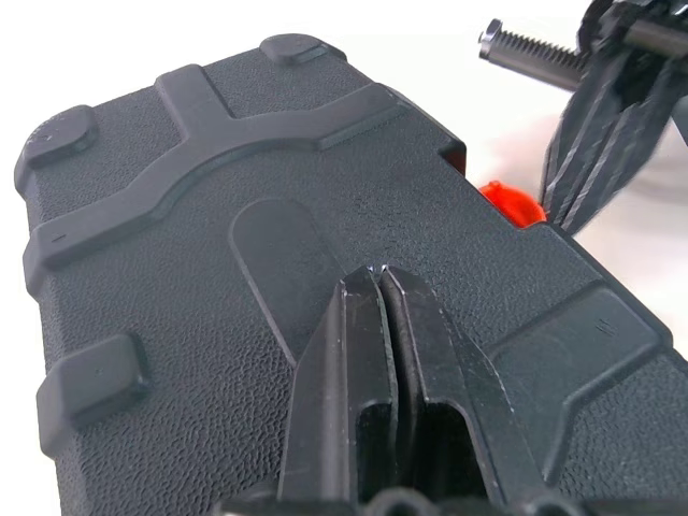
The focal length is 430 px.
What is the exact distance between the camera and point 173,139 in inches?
5.85

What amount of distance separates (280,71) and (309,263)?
0.094 metres

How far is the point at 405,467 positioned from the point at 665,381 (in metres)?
0.067

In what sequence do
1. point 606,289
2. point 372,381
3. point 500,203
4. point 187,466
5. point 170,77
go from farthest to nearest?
point 170,77, point 500,203, point 606,289, point 187,466, point 372,381

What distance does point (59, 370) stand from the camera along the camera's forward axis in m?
0.097

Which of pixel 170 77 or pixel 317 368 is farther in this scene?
pixel 170 77

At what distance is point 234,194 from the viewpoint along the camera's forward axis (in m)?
0.127

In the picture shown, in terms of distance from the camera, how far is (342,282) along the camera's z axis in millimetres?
89

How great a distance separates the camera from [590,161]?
0.426ft

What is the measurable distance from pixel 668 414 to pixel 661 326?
0.071 feet

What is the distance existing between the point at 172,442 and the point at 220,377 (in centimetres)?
1.6

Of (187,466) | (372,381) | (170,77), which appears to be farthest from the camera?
(170,77)

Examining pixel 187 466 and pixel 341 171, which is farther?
pixel 341 171

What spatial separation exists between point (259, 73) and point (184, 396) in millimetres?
127

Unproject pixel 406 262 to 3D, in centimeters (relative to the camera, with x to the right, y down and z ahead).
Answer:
(1.6, 0.1, 11.3)

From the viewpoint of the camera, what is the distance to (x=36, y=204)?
0.454 ft

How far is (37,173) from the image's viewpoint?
14.7cm

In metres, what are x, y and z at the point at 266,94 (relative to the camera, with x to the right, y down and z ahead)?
(-0.029, -0.062, 0.158)

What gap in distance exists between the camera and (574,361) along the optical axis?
0.094 m

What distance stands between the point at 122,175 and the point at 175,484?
10.0cm

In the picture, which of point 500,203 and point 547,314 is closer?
point 547,314

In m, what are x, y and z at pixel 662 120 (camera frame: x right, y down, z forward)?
(0.098, -0.043, 0.131)

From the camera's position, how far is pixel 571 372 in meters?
0.093
